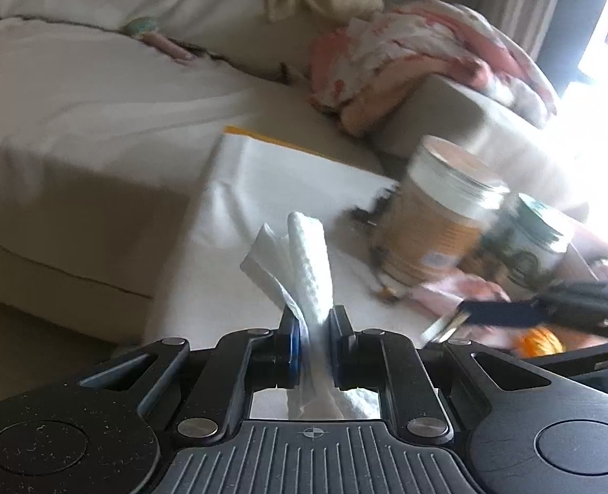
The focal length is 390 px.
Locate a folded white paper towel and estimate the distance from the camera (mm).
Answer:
(306,261), 144 mm

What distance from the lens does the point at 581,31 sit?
31.35 inches

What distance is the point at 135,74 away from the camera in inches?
24.06

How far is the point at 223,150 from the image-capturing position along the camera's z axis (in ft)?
1.181

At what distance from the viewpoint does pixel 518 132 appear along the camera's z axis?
0.447 m

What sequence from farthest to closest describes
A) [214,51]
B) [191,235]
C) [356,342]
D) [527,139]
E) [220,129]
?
[214,51]
[220,129]
[527,139]
[191,235]
[356,342]

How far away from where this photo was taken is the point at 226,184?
12.38 inches

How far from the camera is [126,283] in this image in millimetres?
523

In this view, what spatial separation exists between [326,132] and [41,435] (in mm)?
706

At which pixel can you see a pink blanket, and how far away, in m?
[415, 52], 0.643 m

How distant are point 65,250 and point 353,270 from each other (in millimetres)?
415

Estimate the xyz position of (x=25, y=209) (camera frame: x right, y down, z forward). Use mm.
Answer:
(-376, -44, 428)

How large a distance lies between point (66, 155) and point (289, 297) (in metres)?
0.411

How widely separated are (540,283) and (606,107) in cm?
278.7

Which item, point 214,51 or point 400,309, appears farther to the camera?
point 214,51

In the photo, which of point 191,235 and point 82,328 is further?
point 82,328

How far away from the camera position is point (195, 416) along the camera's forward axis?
65mm

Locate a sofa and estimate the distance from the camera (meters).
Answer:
(50, 95), 0.463 meters

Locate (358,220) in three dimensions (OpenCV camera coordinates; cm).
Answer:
(4.8, -2.4, 34.6)

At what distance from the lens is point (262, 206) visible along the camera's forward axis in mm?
311
